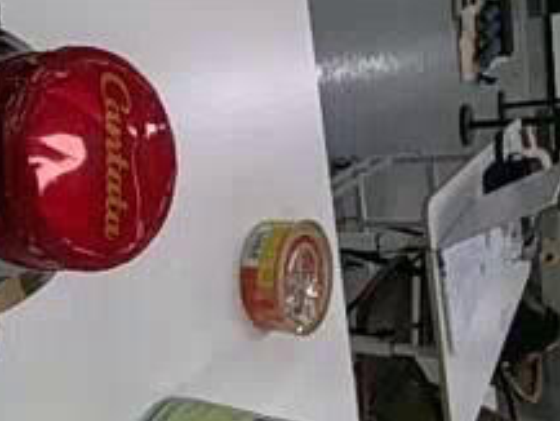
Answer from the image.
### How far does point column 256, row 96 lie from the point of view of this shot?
380 millimetres.

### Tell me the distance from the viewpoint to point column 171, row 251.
303 millimetres.

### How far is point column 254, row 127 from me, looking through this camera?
377 millimetres.

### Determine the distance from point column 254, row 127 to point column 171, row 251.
115 millimetres.

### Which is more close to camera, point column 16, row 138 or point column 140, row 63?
Point column 16, row 138.

